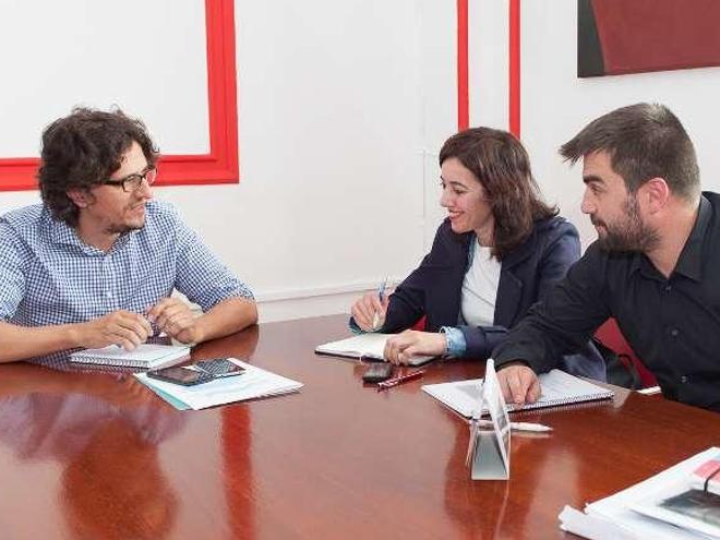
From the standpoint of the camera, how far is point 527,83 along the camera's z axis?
142 inches

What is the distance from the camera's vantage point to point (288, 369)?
206cm

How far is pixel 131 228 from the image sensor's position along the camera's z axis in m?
2.45

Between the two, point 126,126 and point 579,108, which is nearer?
point 126,126

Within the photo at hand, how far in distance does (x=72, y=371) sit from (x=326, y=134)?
1944 mm

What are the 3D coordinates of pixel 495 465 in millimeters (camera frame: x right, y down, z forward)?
(196, 281, 1336)

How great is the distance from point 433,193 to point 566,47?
90cm

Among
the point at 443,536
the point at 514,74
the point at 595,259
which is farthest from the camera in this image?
the point at 514,74

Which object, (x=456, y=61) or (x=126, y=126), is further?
(x=456, y=61)

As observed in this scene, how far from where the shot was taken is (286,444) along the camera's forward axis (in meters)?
1.52

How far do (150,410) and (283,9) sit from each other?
7.47ft

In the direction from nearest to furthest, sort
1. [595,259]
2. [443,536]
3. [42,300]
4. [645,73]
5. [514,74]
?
[443,536] < [595,259] < [42,300] < [645,73] < [514,74]

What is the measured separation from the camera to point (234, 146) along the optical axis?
3586mm

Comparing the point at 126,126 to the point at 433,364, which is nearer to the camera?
the point at 433,364

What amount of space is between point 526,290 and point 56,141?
128cm

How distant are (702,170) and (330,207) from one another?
5.01 ft

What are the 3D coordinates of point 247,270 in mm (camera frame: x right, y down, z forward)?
(-444, 0, 3700)

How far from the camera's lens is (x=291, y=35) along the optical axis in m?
3.67

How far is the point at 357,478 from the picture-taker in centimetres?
135

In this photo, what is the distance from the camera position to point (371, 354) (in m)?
2.13

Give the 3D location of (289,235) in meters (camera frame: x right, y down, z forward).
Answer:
(-0.28, -0.14, 3.78)

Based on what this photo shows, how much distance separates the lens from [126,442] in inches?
61.5

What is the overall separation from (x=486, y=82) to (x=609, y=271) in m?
1.96
